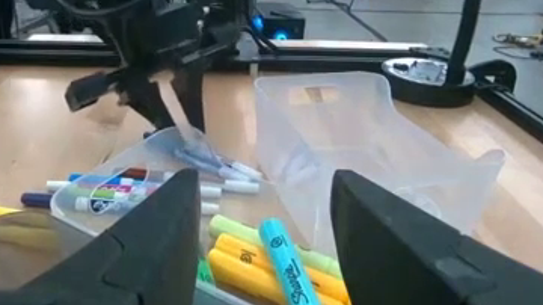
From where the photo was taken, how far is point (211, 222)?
370 mm

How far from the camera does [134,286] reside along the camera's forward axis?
0.200ft

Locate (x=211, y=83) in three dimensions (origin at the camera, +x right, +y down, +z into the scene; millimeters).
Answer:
(-88, -100, 703)

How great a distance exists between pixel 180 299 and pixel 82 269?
0.081ft

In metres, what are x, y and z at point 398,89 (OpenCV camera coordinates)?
(0.174, -0.088, 0.695)

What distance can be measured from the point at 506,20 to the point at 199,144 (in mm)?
4534

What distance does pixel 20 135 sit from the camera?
517 mm

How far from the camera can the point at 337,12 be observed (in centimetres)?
424.2

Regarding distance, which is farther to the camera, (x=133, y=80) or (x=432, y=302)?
(x=133, y=80)

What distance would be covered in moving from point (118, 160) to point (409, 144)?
0.881 ft

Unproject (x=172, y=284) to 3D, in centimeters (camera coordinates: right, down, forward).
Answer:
(-1.6, 2.1, 7.8)

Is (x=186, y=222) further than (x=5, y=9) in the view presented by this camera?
No

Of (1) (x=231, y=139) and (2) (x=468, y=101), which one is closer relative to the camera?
(1) (x=231, y=139)

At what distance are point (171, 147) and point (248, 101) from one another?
0.677ft

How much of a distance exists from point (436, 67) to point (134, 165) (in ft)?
1.690

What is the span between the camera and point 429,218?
8.4 cm

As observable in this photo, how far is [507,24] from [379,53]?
3.957 metres

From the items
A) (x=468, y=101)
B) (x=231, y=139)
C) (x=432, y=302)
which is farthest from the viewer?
(x=468, y=101)

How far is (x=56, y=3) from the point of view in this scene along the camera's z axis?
14.37 inches

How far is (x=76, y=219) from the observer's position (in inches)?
13.03

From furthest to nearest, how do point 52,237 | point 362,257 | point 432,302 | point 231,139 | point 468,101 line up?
point 468,101 → point 231,139 → point 52,237 → point 362,257 → point 432,302

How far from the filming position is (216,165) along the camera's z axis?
0.458 metres

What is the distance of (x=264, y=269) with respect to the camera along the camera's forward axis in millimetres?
326
